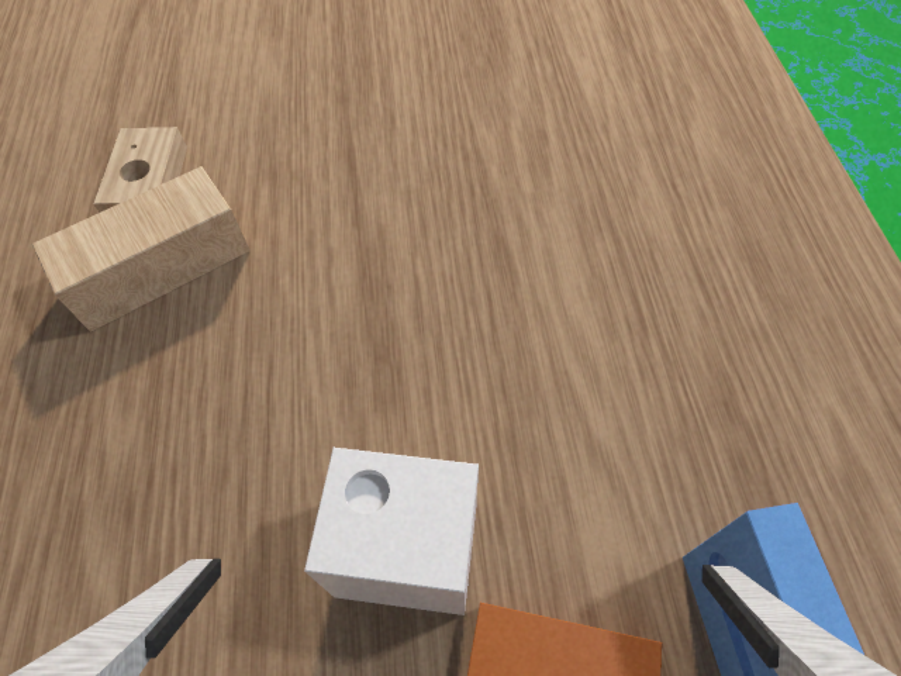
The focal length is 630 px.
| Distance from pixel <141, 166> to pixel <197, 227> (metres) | 0.11 |
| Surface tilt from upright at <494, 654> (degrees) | 90 |
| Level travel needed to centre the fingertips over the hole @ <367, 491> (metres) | 0.07 |
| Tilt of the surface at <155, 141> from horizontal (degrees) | 0 |
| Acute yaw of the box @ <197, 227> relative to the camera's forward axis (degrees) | 57 |
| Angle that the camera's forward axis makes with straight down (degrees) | 31 |
